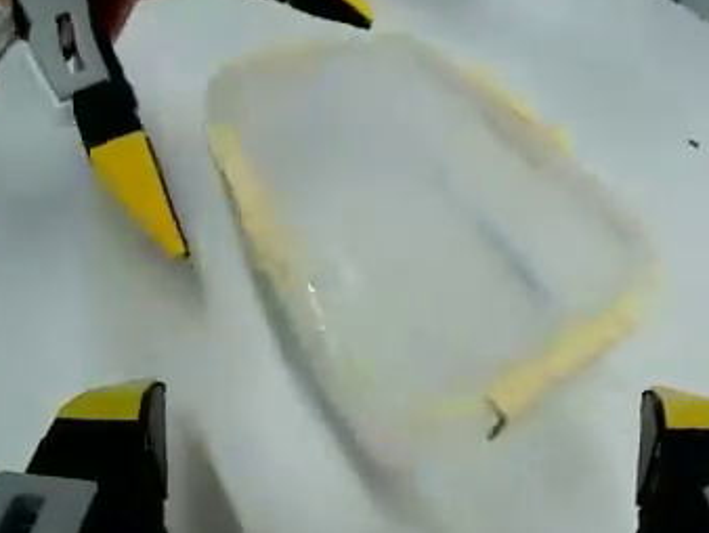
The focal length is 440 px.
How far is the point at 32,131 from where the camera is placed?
0.880 feet

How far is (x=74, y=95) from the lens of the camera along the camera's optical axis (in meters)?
0.126

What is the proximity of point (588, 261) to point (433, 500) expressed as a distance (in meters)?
0.140

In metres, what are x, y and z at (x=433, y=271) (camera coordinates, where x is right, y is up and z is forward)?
(0.035, -0.003, 0.199)

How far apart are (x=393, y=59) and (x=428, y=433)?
28.9 cm

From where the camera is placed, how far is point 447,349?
17.5cm

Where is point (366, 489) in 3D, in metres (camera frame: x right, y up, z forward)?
(0.003, -0.078, 0.141)

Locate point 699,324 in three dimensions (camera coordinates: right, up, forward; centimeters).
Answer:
(17.2, -3.7, 17.5)

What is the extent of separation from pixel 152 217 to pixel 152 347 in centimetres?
5.9

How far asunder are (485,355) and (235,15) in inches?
16.05

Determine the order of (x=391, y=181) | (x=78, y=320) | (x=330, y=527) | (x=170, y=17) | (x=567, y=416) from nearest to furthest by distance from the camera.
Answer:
(x=330, y=527)
(x=567, y=416)
(x=78, y=320)
(x=391, y=181)
(x=170, y=17)

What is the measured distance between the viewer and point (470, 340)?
17.7 cm

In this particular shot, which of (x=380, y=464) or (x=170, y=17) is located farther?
(x=170, y=17)

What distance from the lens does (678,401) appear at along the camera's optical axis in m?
0.085

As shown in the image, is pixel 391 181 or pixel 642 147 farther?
pixel 642 147

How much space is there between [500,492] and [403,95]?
0.255 m

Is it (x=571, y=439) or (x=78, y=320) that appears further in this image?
(x=78, y=320)

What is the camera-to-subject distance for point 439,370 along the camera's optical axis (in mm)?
170

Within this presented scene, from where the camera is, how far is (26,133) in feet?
0.875

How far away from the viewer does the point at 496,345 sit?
176mm

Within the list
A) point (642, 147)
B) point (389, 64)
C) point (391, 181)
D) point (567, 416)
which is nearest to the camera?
point (567, 416)

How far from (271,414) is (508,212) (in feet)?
0.505

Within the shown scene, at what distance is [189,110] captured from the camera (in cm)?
28.0
